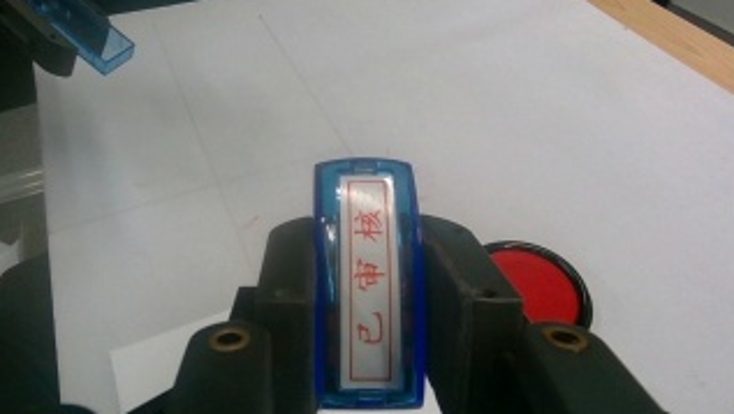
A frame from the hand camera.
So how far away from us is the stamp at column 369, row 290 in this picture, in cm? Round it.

I'd estimate 9 cm.

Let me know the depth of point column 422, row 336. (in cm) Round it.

Estimated at 9 cm.

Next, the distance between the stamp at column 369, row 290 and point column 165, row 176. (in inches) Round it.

My estimate is 11 in.

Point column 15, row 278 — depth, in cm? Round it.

Depth: 36 cm.

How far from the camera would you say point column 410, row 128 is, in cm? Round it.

Point column 410, row 128 sits about 37 cm away.

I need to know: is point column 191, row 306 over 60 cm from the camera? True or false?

false

